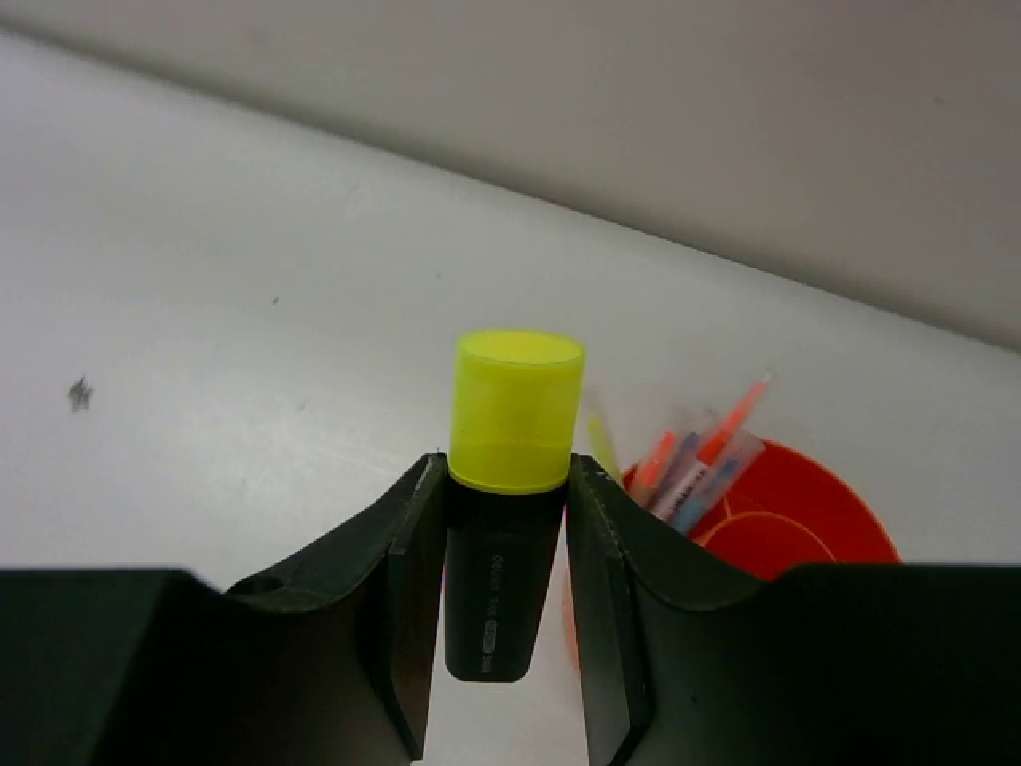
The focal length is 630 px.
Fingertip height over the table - 227 mm.
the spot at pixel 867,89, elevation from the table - 149 mm.
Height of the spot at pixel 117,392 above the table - 0 mm.
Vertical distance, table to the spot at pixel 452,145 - 21 mm.
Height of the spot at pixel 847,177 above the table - 93 mm.
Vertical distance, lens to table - 371 mm.
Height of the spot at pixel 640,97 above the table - 105 mm.
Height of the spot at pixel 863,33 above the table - 176 mm.
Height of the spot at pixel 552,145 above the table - 49 mm.
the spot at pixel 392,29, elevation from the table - 103 mm.
